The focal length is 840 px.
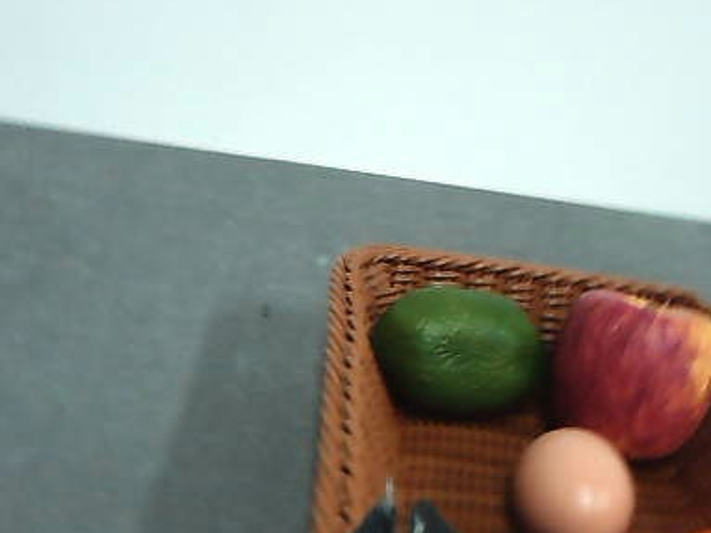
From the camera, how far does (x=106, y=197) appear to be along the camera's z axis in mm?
607

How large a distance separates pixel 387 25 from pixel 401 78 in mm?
44

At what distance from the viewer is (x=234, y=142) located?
740 millimetres

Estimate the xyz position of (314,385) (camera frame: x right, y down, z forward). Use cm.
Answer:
(-2.0, 5.9, 41.7)

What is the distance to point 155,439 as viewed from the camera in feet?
1.19

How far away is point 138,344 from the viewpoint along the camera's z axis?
432 millimetres

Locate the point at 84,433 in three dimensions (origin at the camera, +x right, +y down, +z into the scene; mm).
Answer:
(-114, 71, 359)

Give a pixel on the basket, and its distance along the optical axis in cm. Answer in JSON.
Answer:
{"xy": [344, 420], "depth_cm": 28.2}

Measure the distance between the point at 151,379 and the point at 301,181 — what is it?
328mm

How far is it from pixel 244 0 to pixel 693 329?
1.563 feet

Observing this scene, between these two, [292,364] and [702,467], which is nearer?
[702,467]

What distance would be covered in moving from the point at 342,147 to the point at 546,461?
478 mm

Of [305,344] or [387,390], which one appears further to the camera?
[305,344]

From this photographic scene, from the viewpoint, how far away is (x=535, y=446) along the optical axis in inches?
12.52

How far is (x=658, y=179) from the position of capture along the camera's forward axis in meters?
0.76

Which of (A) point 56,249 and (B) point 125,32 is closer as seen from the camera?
(A) point 56,249

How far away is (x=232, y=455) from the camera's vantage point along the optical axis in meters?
0.36

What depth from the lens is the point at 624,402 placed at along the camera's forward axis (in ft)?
1.13
